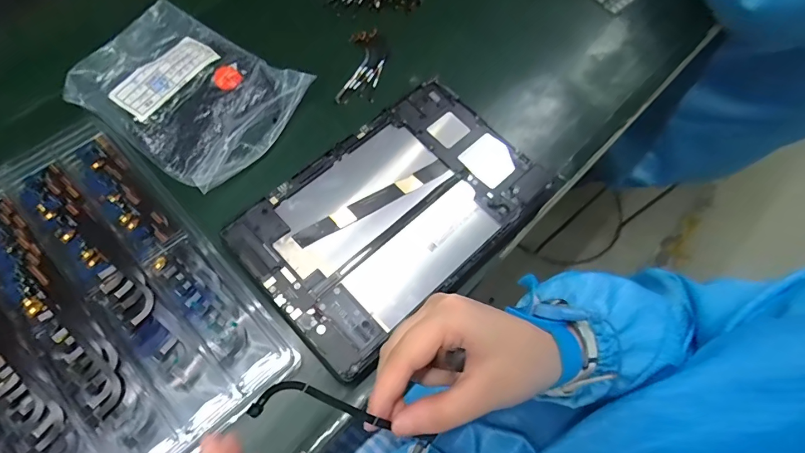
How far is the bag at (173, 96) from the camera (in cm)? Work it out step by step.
Edges: (99, 47), (268, 150)
True size ~ 17.5 cm
Apparent size = sqrt((268 - 99)**2 + (150 - 47)**2) = 198 px
Focal length ~ 420 px
Depth = focal length * true size / apparent size = 420 * 17.5 / 198 = 37.1 cm
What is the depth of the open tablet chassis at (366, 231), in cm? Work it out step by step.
Edges: (282, 316), (486, 124)
True size ~ 22.5 cm
Apparent size = sqrt((486 - 282)**2 + (316 - 124)**2) = 280 px
Depth = focal length * true size / apparent size = 420 * 22.5 / 280 = 33.8 cm
